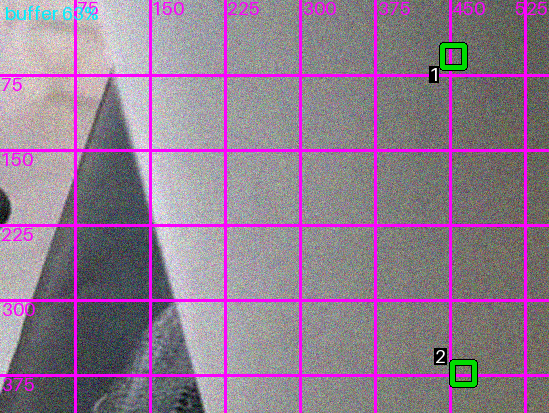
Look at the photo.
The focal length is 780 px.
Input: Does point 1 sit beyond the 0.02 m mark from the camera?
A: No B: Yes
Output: B
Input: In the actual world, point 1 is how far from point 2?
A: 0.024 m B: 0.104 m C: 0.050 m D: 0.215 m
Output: A
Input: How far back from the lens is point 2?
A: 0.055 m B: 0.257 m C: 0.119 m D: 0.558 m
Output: A
